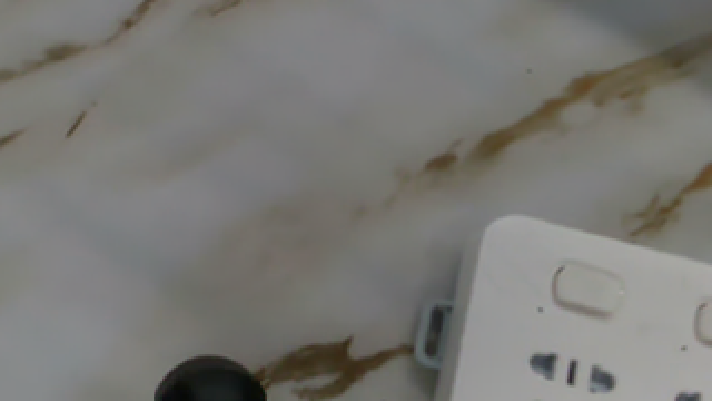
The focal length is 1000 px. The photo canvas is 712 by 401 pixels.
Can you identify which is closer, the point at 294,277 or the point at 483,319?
the point at 483,319

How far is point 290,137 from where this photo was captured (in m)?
0.34

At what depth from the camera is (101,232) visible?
12.73 inches

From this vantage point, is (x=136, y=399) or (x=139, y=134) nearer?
(x=136, y=399)

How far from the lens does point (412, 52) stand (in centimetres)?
35.5

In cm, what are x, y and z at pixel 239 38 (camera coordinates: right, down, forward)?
(-4.1, -5.7, 34.9)

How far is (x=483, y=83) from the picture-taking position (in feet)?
1.17

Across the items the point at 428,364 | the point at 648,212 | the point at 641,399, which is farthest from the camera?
the point at 648,212

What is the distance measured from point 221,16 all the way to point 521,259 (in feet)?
0.44

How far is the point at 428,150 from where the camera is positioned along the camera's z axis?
34.6 centimetres

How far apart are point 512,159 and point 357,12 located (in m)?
0.07

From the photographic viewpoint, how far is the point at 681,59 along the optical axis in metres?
0.37

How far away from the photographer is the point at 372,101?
348 mm

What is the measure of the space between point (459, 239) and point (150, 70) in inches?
4.71

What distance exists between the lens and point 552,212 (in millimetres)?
345

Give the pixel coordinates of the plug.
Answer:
[212,399]

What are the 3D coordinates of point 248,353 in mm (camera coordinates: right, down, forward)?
(-34, 49, 319)
